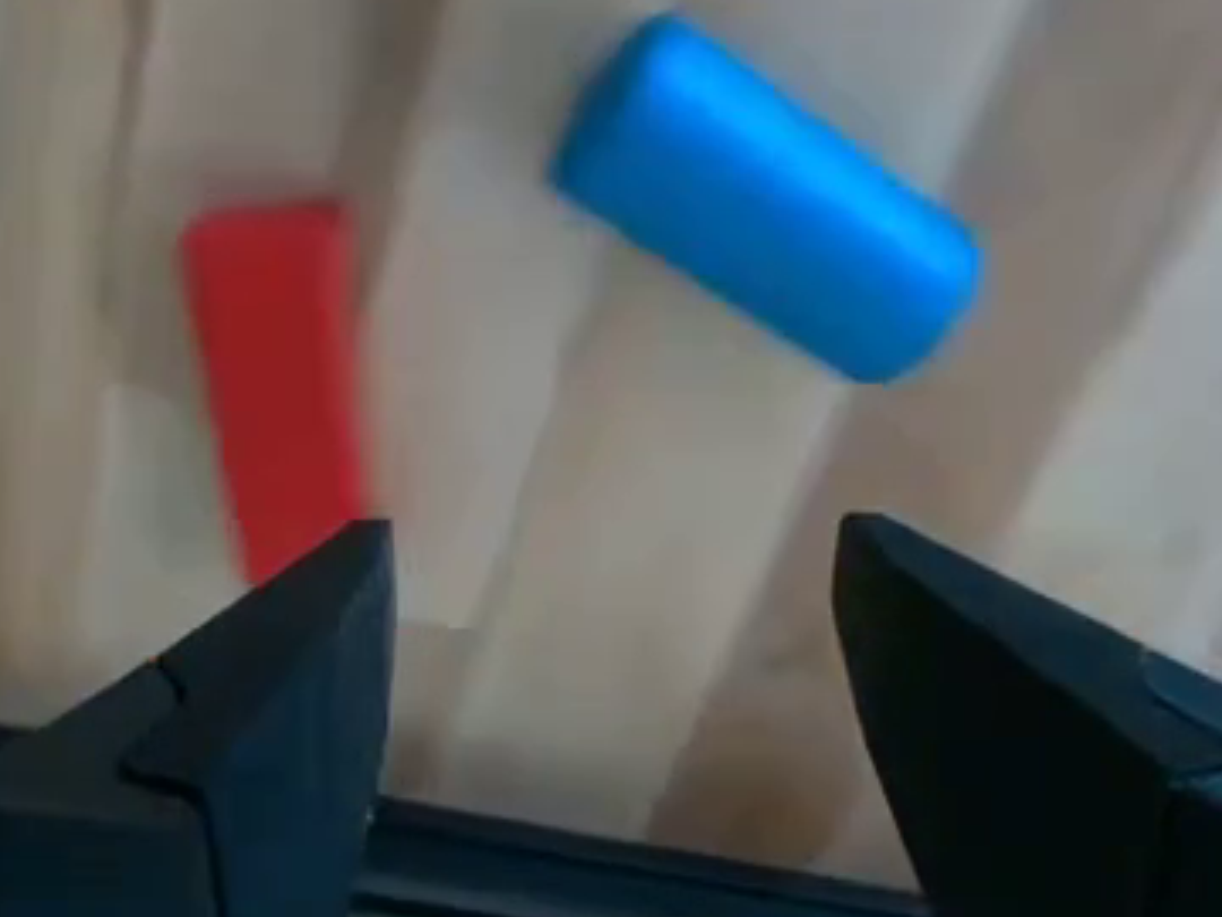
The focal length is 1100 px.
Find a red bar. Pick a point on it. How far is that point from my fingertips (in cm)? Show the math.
Where the fingertips would meet: at (629, 560), depth ≈ 10.9 cm
Red bar: at (276, 382), depth ≈ 19.1 cm
Ahead = object depth − fingertip depth = 19.1 − 10.9 = 8.2 cm
Right of the fingertips ≈ -5.3 cm
Down from the fingertips ≈ -1.7 cm
Total distance = √(ahead² + right² + down²) = √(8.2² + (-5.3)² + (-1.7)²) = 9.9 cm
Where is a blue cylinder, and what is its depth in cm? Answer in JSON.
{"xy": [768, 202], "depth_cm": 16.5}
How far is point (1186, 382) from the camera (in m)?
0.204
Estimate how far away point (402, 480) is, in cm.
21.2
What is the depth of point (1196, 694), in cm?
6.9
